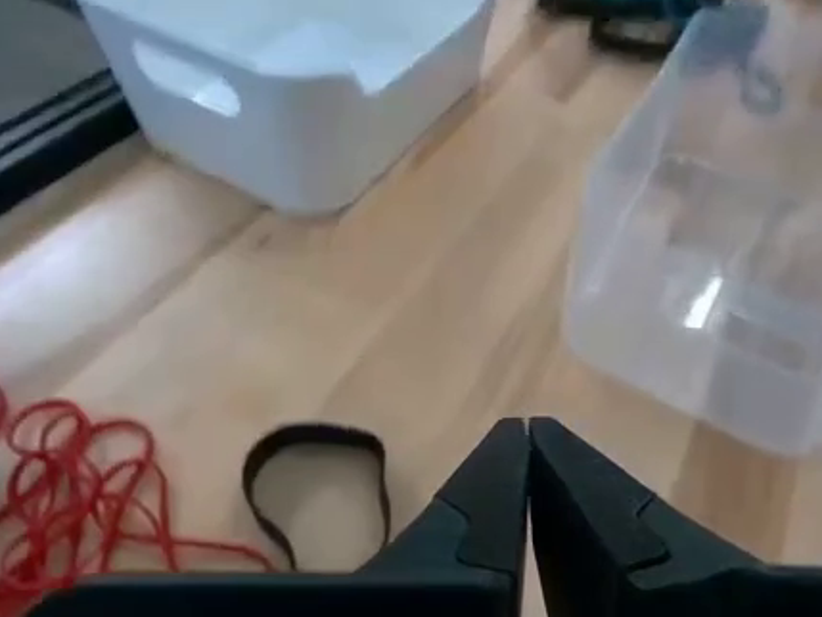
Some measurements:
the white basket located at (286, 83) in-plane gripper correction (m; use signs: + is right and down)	(-0.08, -0.07)
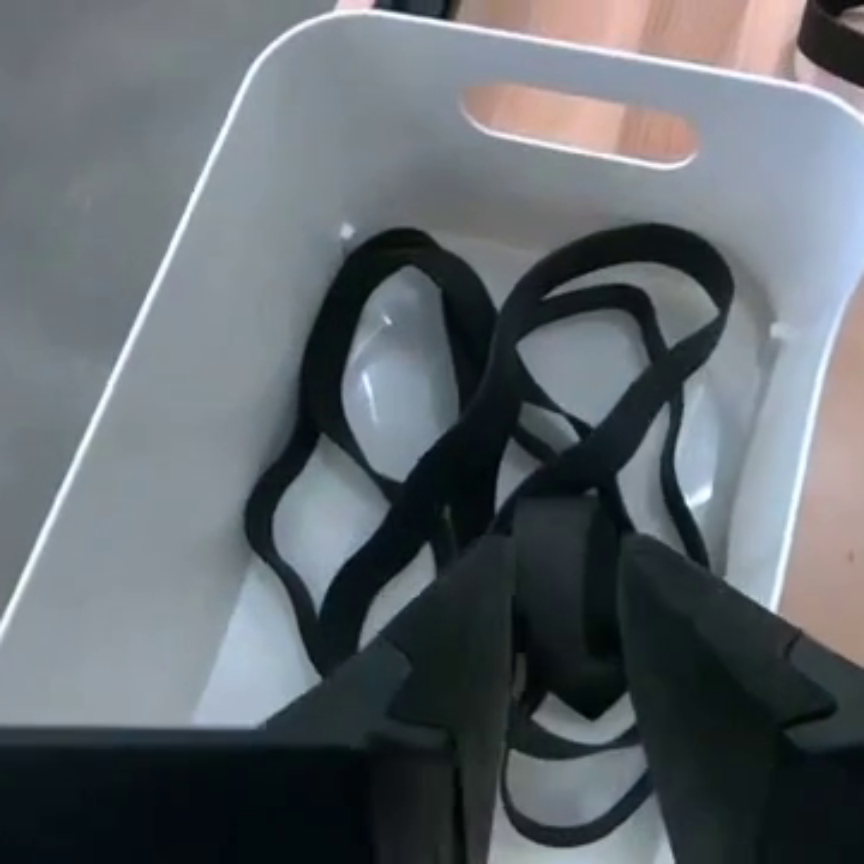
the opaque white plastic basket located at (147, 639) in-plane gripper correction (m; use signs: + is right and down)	(-0.09, 0.05)
